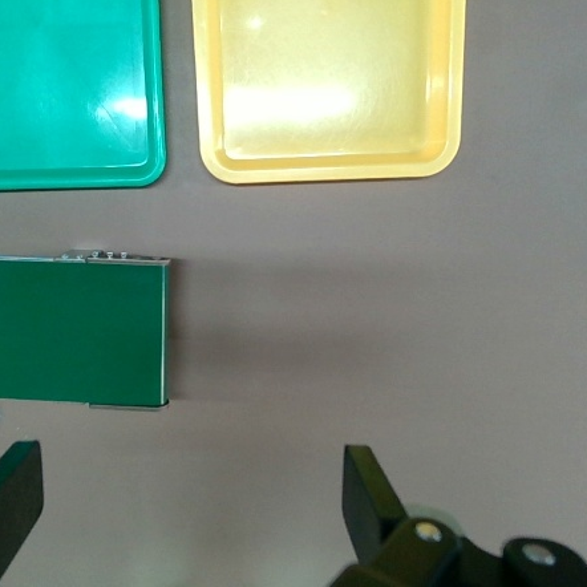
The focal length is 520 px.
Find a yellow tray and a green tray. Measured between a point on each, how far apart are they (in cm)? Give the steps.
Yellow tray: pixel (330, 49), depth ~ 53.0 cm
Green tray: pixel (37, 43), depth ~ 53.9 cm
Difference across the image ~ 30.7 cm
Depth difference = 53.9 - 53.0 = 0.9 cm
Straight-line distance = sqrt(difference across the image**2 + depth difference**2) = sqrt(30.7**2 + 0.9**2) = 30.7 cm
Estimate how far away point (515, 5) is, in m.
0.516
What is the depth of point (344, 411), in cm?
60.1
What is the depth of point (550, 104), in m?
0.532
